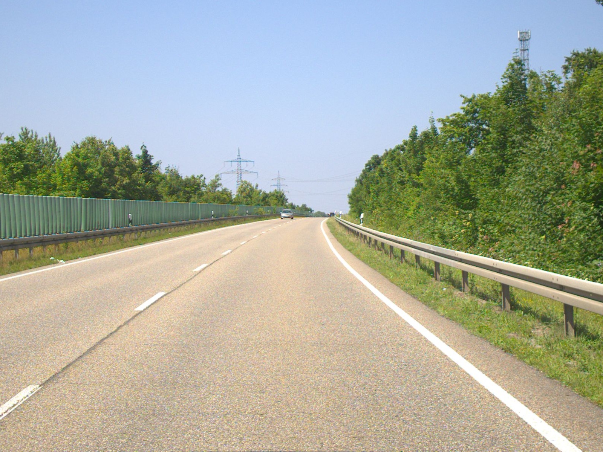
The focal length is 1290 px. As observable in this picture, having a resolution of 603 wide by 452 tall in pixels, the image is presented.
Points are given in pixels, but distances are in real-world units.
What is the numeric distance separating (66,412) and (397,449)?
8.86ft

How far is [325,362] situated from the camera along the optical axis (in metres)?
12.4

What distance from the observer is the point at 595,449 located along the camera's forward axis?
8.11m

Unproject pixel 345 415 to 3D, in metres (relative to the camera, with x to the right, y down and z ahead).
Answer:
(0.32, 1.35, 9.32)

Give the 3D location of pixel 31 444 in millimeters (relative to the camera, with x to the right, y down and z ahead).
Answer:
(-1704, 1373, 8139)

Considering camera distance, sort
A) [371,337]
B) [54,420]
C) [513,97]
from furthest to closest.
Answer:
[513,97] → [371,337] → [54,420]

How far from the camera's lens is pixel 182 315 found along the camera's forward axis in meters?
17.5

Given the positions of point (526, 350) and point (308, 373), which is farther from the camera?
point (526, 350)

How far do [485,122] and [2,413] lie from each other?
4185 cm

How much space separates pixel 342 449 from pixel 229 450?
0.70 metres

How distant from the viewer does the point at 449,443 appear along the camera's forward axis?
8.35 meters

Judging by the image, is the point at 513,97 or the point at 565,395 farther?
the point at 513,97

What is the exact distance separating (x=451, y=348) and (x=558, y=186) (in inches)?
672

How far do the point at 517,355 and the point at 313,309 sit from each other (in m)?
6.04

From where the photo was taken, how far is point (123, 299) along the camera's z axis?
20821mm

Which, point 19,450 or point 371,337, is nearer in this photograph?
point 19,450

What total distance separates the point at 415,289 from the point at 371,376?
12257mm

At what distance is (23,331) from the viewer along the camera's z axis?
1545cm

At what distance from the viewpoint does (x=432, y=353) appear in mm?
13326

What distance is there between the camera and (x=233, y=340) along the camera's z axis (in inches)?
571

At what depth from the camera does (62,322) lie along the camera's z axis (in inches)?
657

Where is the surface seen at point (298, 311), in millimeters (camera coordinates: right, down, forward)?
(-41, 1220, 18567)

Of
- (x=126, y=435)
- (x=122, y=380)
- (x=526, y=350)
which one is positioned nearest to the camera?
(x=126, y=435)
